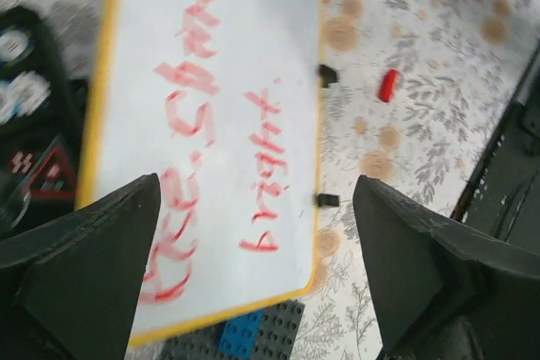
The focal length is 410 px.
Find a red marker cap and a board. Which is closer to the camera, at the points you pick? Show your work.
Red marker cap: at (388, 83), depth: about 50.5 cm
Board: at (203, 111), depth: about 29.8 cm
Compare the depths: 29.8 < 50.5
Answer: board
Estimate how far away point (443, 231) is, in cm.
9.1
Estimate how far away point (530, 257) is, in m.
0.079
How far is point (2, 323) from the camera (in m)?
0.060
